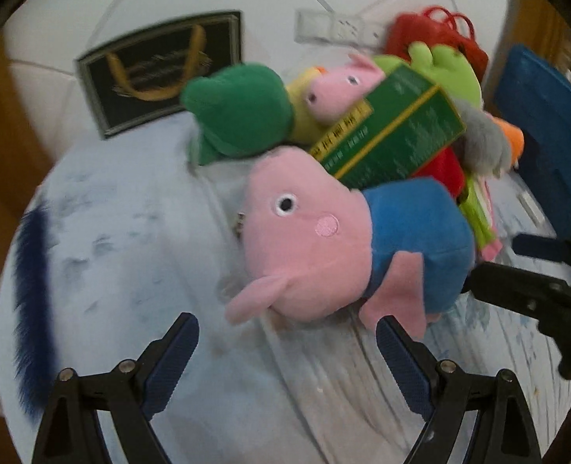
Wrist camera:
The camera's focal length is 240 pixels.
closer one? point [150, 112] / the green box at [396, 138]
green box at [396, 138]
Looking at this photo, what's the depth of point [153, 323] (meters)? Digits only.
0.167
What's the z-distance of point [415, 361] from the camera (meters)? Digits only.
0.068
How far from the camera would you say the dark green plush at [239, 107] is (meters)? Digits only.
0.197
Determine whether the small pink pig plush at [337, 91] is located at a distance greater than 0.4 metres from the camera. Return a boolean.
False
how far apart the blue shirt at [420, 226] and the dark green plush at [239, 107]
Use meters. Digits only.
0.179
